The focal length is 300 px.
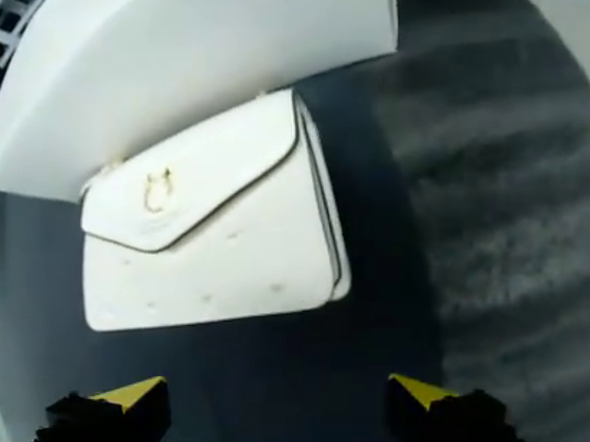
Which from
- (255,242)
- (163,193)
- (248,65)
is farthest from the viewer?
(248,65)

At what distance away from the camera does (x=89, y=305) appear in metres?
0.19

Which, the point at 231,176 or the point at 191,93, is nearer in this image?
the point at 231,176

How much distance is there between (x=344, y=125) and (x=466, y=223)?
10.8cm

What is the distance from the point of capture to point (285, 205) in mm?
154

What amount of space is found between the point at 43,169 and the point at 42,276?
0.23 meters

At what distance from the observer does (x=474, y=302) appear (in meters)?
0.17

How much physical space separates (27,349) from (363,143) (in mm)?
618

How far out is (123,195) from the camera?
0.19m

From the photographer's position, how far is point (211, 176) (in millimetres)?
168

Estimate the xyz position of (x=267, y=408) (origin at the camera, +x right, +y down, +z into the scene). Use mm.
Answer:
(-20, 143, 200)

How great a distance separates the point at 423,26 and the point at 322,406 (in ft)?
1.02

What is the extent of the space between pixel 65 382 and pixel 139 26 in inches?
17.84

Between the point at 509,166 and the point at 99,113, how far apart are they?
0.30 metres

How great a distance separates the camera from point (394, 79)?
0.20 metres

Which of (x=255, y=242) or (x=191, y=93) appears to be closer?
(x=255, y=242)

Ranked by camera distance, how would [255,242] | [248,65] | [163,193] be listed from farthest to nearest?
[248,65] > [163,193] > [255,242]

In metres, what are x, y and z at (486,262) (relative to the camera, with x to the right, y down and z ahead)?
(0.124, 0.022, 0.167)

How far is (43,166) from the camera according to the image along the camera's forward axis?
0.22 m

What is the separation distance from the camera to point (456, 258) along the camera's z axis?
175mm

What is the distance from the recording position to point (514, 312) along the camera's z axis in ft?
0.51

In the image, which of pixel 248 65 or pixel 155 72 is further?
pixel 248 65

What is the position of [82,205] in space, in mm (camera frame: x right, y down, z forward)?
(-262, -30, 311)
